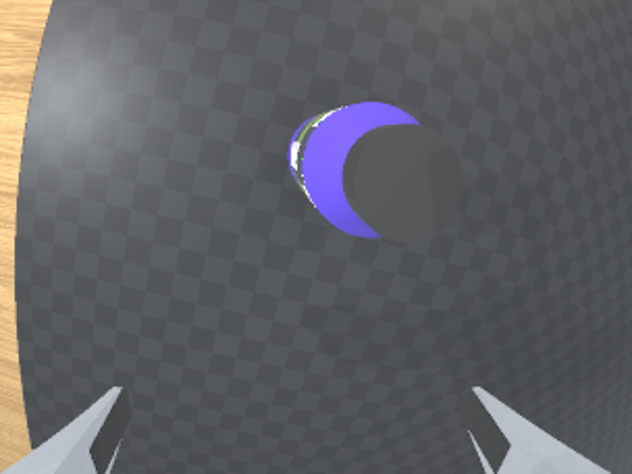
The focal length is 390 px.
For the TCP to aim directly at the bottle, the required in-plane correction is 1.7cm to the right and 6.6cm up.
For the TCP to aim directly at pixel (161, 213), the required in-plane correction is 6.6cm to the left and 3.8cm up.
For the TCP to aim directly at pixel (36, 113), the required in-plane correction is 13.5cm to the left and 9.7cm up.
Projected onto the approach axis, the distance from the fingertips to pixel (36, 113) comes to 9.9cm.
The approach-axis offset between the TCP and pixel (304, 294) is 10.8cm.
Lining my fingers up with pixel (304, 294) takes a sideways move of 0.9cm to the right.
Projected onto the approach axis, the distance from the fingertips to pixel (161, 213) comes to 10.3cm.
